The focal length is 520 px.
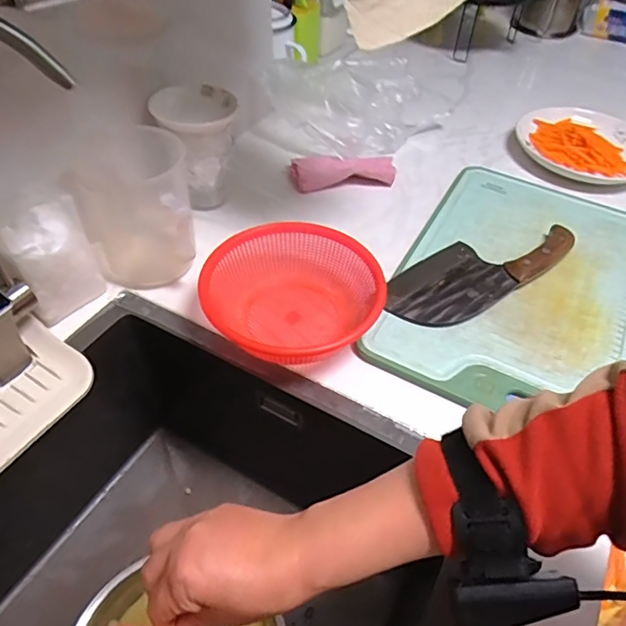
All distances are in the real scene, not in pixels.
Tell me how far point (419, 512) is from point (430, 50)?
118.2cm

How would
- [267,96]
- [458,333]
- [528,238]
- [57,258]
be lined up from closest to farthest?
[57,258]
[458,333]
[528,238]
[267,96]

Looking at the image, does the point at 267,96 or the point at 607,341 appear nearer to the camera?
the point at 607,341

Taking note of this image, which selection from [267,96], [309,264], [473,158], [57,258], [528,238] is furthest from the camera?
[473,158]

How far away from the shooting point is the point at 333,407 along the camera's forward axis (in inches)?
19.05

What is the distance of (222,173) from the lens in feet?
2.110

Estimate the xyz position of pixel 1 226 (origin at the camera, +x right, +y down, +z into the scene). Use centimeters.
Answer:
(-29.1, -8.1, 48.2)

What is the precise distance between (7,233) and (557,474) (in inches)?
19.06

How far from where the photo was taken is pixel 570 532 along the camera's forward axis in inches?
10.89

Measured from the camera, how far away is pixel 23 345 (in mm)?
487

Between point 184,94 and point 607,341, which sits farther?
point 184,94

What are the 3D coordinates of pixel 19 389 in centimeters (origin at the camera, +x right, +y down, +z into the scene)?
(-26.7, 6.9, 47.0)

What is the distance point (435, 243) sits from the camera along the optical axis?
25.24 inches

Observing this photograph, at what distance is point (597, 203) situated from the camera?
2.469 ft

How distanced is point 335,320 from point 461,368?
5.50 inches

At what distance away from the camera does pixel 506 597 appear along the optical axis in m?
0.293

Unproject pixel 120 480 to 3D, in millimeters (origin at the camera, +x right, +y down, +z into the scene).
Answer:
(-241, 209, 645)

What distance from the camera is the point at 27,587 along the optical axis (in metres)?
0.557

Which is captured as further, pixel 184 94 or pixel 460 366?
pixel 184 94

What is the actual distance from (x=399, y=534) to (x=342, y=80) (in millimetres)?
620

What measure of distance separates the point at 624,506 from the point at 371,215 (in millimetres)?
492

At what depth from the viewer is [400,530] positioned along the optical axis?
0.297 metres

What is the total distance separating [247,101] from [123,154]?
1.001 ft
